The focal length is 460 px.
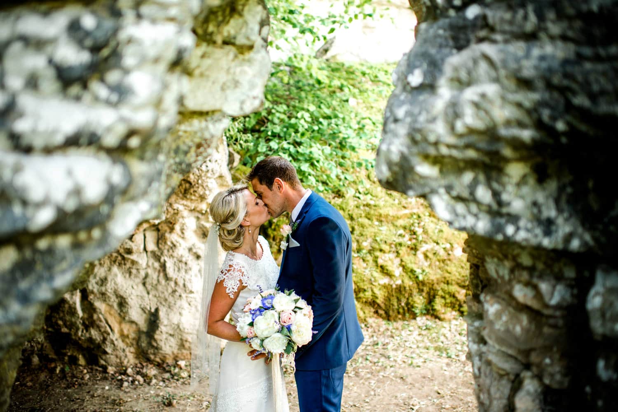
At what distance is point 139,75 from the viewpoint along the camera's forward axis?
5.74 ft

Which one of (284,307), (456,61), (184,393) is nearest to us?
(456,61)

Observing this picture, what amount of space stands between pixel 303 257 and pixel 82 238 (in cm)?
214

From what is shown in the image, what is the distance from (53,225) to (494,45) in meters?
1.82

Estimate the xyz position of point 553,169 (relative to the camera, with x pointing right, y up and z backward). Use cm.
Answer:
(102, 15, -190)

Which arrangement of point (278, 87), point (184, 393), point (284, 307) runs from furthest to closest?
point (278, 87), point (184, 393), point (284, 307)

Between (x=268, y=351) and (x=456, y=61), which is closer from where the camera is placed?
(x=456, y=61)

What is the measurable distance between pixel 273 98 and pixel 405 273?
10.7ft

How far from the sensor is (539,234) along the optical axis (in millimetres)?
1901

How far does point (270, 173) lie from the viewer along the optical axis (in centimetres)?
403

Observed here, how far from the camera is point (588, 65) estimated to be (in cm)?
168

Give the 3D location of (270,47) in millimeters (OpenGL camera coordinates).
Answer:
(-604, 2463, -7070)

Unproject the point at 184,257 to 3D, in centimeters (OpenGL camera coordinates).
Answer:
(-161, -66, -589)

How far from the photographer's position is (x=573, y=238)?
1.87m

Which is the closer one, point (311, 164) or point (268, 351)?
point (268, 351)

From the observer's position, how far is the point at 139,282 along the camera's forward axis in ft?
19.1

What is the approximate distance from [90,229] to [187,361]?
461 centimetres

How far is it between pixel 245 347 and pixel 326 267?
1120mm

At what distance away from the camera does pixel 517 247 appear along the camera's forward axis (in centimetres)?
210

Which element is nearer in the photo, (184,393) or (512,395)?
(512,395)

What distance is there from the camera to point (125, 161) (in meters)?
1.85

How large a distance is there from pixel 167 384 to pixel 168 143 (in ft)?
14.4

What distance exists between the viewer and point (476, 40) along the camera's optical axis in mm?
1932
